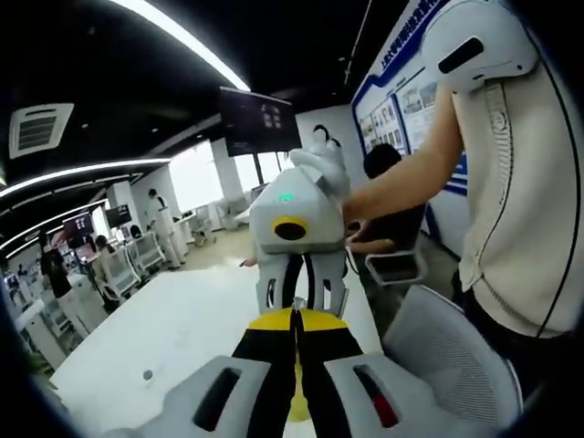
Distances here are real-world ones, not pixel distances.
distance from pixel (270, 293) to pixel (174, 144) is roughly 5.30 m
Of the two, pixel (174, 144) and pixel (225, 307), the farther is pixel (174, 144).
From the lens, pixel (205, 145) is about 4.67 m away.
Measured from the camera, pixel (194, 163) is 4.78 m away.
Measured from the camera, the closer of pixel (176, 203) and pixel (370, 285) is pixel (370, 285).
The camera sees pixel (270, 293) at a depth of 0.17 m.
